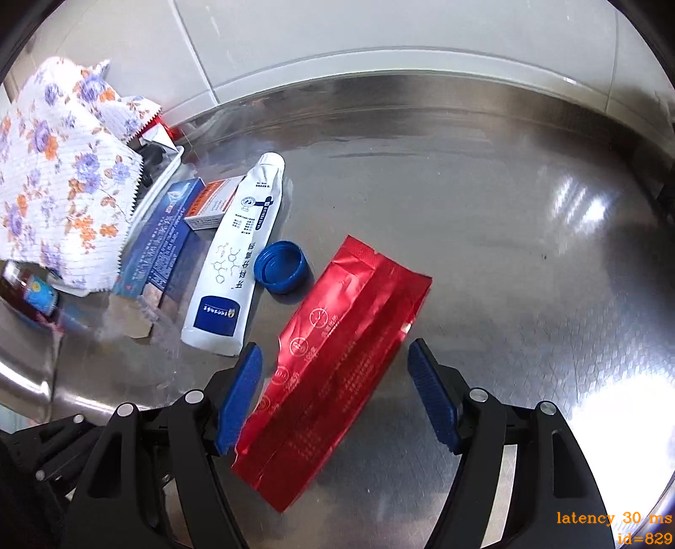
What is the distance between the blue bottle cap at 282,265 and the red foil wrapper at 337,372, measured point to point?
7.2 cm
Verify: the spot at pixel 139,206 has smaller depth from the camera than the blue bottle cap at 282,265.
no
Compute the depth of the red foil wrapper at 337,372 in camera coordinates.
11.6 cm
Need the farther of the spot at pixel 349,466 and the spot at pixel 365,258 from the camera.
the spot at pixel 365,258
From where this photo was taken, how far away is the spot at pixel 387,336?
12.1 cm
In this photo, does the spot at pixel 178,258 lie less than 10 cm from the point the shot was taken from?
no
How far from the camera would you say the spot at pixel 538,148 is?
18.7 cm
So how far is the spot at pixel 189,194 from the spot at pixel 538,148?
35.3 cm
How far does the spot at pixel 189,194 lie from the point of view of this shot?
19.8 cm
